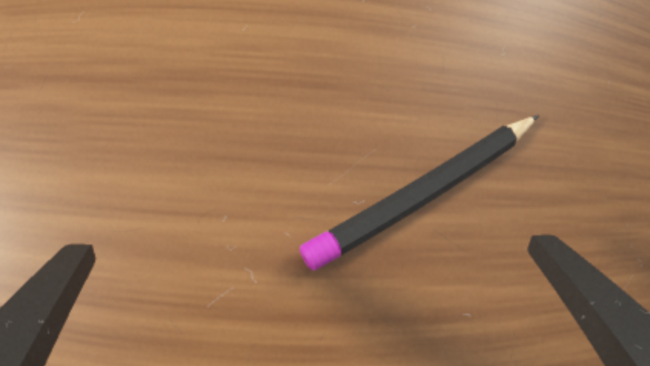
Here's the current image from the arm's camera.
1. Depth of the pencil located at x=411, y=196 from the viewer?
13.8 centimetres
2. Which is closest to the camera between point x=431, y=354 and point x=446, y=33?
Point x=431, y=354
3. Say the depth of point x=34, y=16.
13.4 centimetres
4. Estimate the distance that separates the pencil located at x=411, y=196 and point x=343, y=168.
2.5 centimetres
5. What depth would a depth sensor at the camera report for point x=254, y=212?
13.6 centimetres
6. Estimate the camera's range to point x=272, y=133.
14.2 centimetres
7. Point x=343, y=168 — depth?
14.4 centimetres
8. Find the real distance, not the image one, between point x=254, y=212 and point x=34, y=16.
12.1 centimetres
